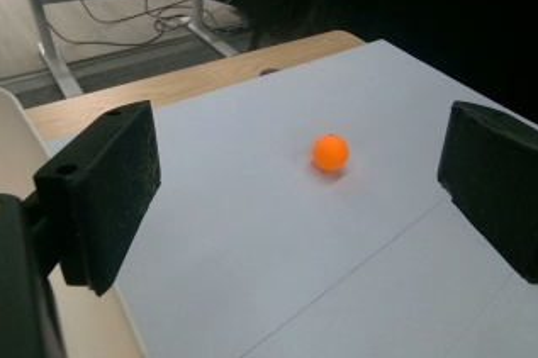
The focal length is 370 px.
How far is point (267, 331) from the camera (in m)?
0.28
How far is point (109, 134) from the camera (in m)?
0.08
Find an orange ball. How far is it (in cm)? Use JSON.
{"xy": [330, 151], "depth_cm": 39.3}
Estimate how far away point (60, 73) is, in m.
1.59
